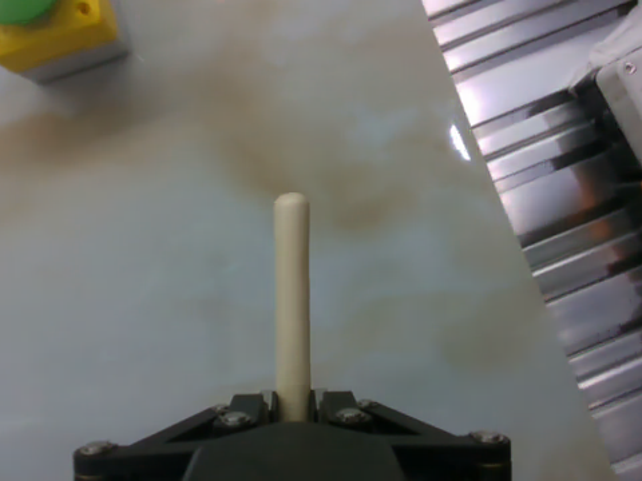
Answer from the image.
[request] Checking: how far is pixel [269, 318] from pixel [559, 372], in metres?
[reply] 0.201m
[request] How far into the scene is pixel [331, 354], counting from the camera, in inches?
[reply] 16.2in
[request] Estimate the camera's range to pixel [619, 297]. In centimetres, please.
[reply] 42.1cm
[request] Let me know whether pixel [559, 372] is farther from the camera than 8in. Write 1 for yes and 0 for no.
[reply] 1
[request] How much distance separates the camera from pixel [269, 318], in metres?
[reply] 0.409m
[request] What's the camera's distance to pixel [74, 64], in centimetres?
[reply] 37.5cm
